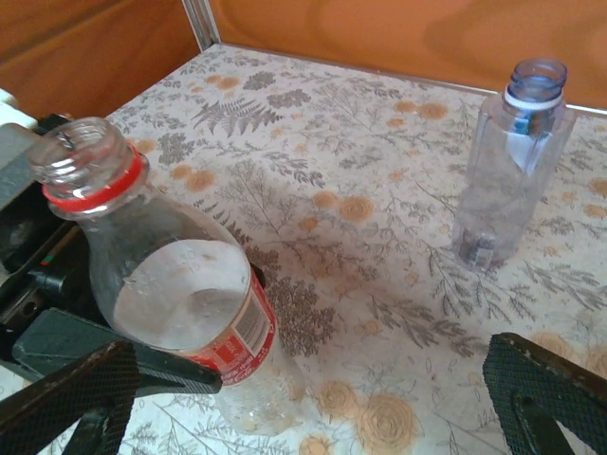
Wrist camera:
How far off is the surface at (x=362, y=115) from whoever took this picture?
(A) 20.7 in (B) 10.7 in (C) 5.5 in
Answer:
(A) 20.7 in
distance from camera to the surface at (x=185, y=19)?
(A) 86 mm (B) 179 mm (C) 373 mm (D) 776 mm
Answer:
(D) 776 mm
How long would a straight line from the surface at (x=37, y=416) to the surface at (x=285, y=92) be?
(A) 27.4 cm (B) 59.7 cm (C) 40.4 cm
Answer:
(B) 59.7 cm
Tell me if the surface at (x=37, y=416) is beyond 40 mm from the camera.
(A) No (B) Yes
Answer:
(B) Yes
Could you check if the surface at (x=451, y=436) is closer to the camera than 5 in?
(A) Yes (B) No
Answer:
(B) No
